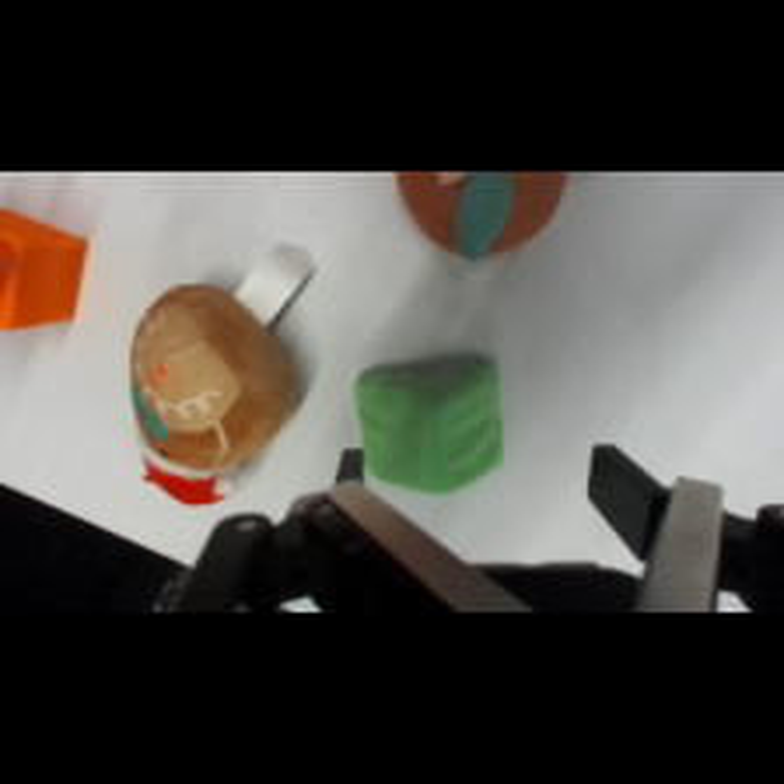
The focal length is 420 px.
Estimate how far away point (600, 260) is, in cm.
27.2
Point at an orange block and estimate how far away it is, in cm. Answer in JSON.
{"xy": [40, 267], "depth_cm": 24.5}
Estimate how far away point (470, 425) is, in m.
0.267
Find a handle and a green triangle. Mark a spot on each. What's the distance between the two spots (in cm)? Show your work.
Handle: at (278, 285), depth ≈ 25.3 cm
Green triangle: at (428, 421), depth ≈ 25.4 cm
Offset in the image plane ≈ 12.2 cm
Depth offset = 25.4 − 25.3 = 0.1 cm
Total distance = √(offset in the image plane² + depth offset²) = √(12.2² + 0.1²) = 12.2 cm
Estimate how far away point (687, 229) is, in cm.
26.6
